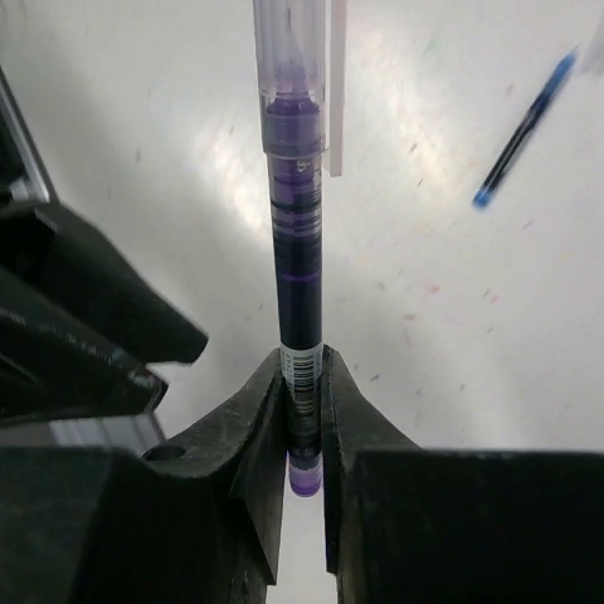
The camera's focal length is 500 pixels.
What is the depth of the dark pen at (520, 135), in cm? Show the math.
True size ~ 12.4 cm
Endpoints: (477, 206), (574, 49)
Size in the image = sqrt((574 - 477)**2 + (206 - 49)**2) = 185 px
Distance = focal length * true size / size in the image = 500 * 12.4 / 185 = 33.5 cm
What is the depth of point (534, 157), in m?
0.343
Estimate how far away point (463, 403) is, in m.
0.357
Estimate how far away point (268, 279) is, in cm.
38.6
